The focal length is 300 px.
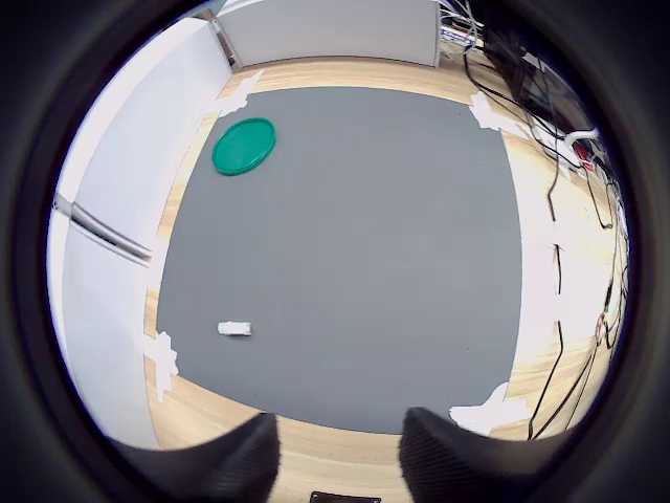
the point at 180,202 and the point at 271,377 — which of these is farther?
the point at 180,202

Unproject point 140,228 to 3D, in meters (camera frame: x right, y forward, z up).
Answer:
(-0.236, 0.268, 0.037)

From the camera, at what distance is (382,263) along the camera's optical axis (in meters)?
0.260

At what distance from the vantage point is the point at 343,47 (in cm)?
32.7

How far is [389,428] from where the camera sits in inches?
8.63

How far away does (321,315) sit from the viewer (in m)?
0.254

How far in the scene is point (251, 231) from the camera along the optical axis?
0.932 ft

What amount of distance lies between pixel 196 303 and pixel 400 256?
0.208 meters

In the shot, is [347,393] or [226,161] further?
[226,161]

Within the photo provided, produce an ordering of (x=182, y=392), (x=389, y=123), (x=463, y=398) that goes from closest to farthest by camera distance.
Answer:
(x=463, y=398), (x=182, y=392), (x=389, y=123)

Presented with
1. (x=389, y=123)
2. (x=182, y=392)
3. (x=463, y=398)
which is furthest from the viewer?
(x=389, y=123)

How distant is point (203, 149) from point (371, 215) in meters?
0.243

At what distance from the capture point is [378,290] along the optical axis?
254mm

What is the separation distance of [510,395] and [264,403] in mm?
247

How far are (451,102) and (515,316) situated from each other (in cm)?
27.6

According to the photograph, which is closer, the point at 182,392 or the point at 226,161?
the point at 182,392

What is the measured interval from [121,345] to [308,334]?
0.234 meters

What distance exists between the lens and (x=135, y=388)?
22.9cm

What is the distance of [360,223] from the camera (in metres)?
0.271

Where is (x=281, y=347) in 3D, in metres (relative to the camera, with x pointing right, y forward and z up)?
(-0.051, 0.252, -0.078)

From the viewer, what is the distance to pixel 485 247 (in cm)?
25.0

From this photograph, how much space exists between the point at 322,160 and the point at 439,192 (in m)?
0.123

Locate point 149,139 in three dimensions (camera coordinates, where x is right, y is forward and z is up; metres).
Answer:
(-0.229, 0.240, 0.146)
